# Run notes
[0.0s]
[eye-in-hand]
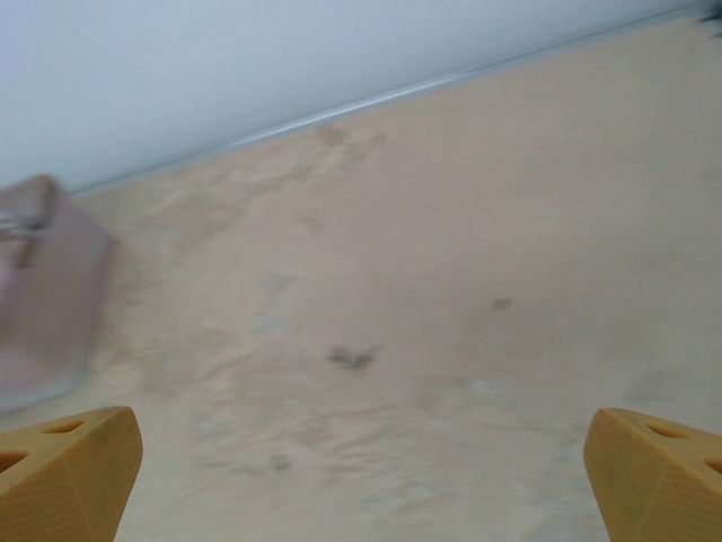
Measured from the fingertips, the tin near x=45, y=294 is 13.2 inches away.
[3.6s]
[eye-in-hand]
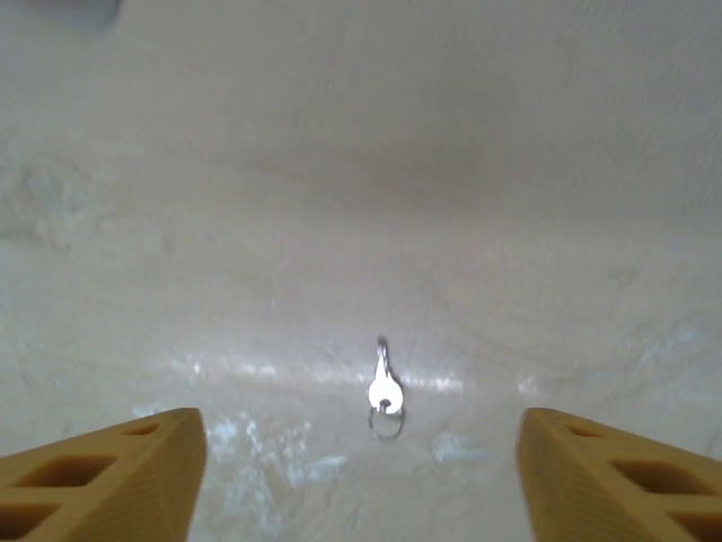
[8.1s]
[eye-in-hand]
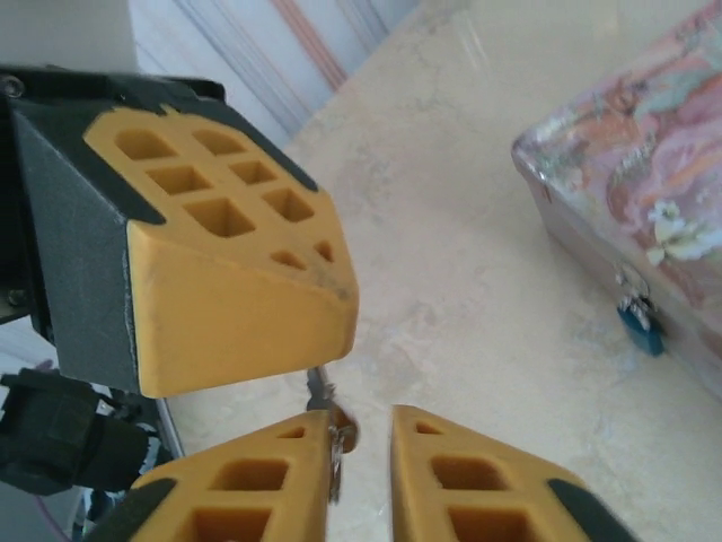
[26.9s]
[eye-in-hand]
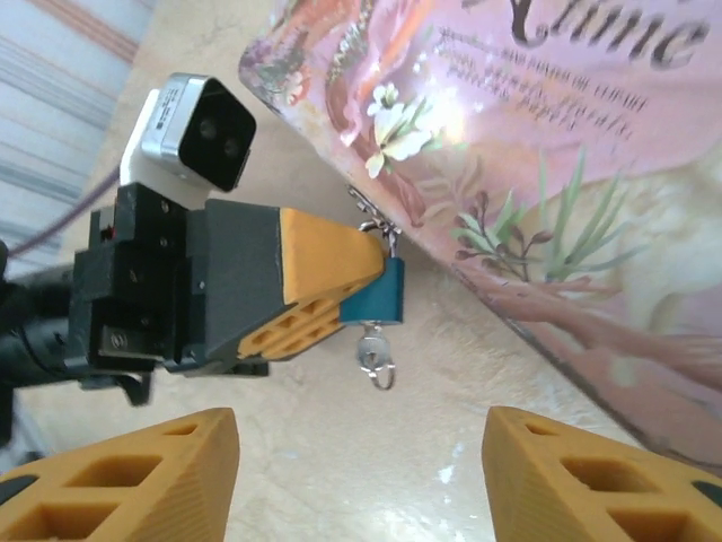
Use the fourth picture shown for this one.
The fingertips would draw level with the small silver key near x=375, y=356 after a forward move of 2.4 inches.
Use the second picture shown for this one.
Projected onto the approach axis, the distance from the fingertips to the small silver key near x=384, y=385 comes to 2.8 inches.
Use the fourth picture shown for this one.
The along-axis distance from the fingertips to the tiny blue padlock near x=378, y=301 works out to 2.9 inches.
